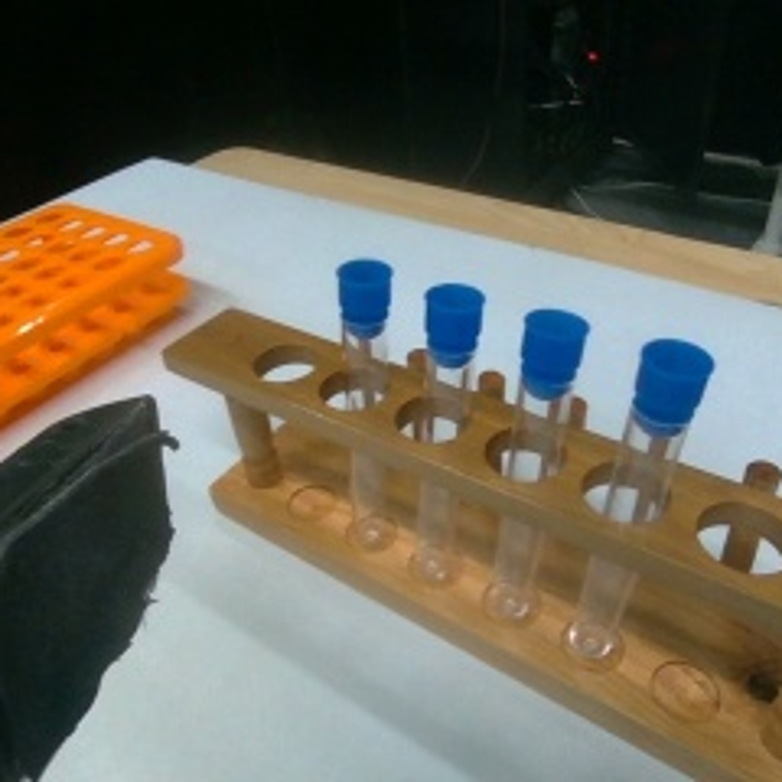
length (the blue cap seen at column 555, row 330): 2 cm
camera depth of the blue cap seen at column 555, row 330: 17 cm
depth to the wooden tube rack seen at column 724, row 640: 23 cm
